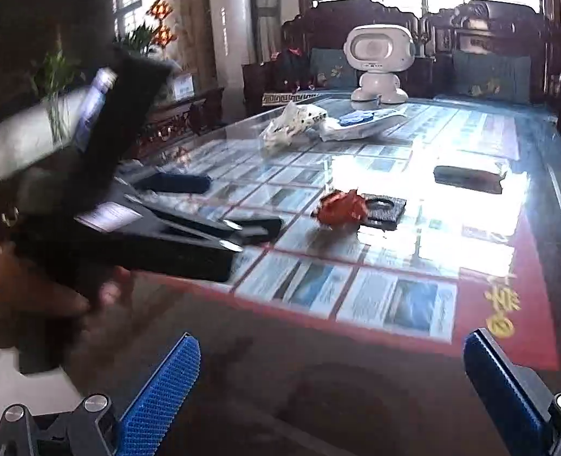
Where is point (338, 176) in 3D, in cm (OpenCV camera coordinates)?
(9.3, -8.4, 53.6)

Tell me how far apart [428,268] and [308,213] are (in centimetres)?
18.3

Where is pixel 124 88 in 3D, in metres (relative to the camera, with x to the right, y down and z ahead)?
(-0.076, -0.065, 0.135)

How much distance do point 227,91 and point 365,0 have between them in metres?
1.25

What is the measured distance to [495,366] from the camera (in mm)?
77

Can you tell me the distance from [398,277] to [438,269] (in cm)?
4.4

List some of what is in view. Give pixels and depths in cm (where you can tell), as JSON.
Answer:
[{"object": "TV", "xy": [33, 45]}, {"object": "dark flat case", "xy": [469, 178], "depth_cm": 47.6}]

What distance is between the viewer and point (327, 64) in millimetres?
2192

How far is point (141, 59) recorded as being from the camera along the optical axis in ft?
0.44

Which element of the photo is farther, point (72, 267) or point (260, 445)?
point (260, 445)

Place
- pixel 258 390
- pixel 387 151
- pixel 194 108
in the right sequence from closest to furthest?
pixel 258 390 < pixel 387 151 < pixel 194 108

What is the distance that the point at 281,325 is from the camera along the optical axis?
10.74 inches

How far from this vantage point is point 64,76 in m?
1.48

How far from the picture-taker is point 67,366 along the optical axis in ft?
0.82

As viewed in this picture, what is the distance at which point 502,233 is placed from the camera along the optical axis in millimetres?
337

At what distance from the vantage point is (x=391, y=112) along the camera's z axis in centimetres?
72.2

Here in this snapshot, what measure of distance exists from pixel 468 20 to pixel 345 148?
185.3 cm

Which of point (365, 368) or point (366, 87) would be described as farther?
point (366, 87)
